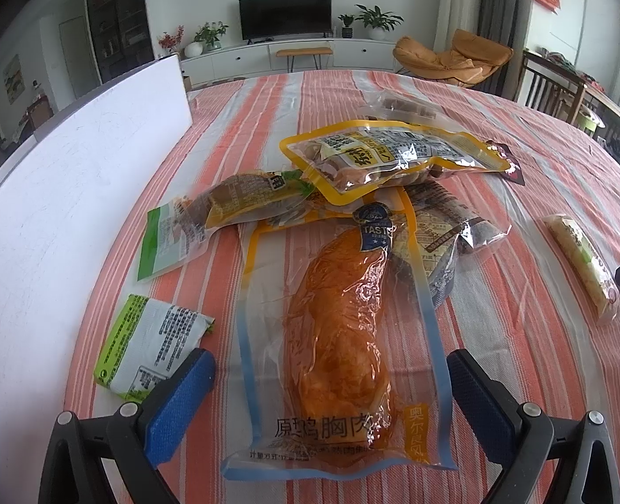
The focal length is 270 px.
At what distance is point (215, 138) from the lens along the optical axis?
0.259 meters

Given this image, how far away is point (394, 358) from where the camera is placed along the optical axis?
0.355 feet

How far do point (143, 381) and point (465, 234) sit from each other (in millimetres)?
174

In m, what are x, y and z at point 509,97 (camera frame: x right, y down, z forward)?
(1.696, -1.408, 1.597)

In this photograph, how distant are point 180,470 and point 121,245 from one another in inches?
6.15

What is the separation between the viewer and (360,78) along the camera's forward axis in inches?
15.31

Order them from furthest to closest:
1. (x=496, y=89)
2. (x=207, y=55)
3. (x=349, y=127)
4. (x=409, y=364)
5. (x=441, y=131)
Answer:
(x=207, y=55) > (x=496, y=89) > (x=441, y=131) > (x=349, y=127) > (x=409, y=364)

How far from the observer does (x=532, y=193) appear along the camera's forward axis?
18.6 cm

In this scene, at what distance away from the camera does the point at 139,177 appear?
0.657ft

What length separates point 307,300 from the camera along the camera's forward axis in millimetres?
105

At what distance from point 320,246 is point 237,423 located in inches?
3.97

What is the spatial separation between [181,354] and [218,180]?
14.2cm

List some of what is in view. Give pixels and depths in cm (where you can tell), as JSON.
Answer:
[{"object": "small green-and-white packet", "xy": [154, 351], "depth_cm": 10.3}, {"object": "yellow-rimmed bag", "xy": [382, 158], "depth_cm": 13.9}, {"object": "white board", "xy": [61, 235]}, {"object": "dark brown packet", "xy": [514, 166], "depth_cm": 20.0}, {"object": "green-edged packet", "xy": [220, 208], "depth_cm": 14.6}, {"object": "striped tablecloth", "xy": [523, 323], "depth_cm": 11.0}]

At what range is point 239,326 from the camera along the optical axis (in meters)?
0.123

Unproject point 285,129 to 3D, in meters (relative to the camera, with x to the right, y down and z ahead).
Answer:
(-0.026, -0.127, 0.258)

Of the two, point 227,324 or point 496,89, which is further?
point 496,89

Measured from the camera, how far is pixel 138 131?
0.189m

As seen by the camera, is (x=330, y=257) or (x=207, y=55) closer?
(x=330, y=257)
